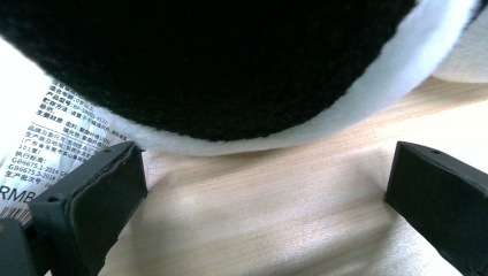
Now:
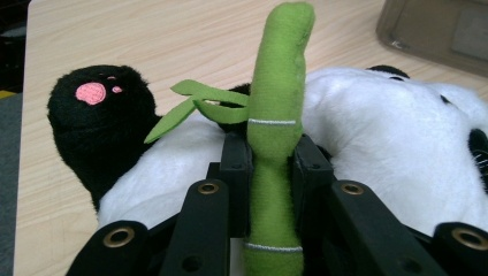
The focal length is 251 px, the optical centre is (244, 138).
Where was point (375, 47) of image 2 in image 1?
out of view
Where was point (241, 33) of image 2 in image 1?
out of view
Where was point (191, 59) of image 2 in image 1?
out of view
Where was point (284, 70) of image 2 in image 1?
out of view
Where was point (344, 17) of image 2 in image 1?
out of view
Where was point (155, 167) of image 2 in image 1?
out of view
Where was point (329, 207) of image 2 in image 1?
on the gripper
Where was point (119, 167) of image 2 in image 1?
out of view
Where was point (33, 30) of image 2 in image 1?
out of view
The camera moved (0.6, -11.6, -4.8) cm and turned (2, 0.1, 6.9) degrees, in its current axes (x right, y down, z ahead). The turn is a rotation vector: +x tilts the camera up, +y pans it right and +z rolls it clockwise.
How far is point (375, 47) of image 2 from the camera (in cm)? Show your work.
In image 1: out of view, so can't triangulate
Depth by eye ~ 25.9 cm
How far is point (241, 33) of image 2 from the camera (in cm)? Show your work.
In image 1: out of view, so can't triangulate
Depth by eye ~ 28.3 cm
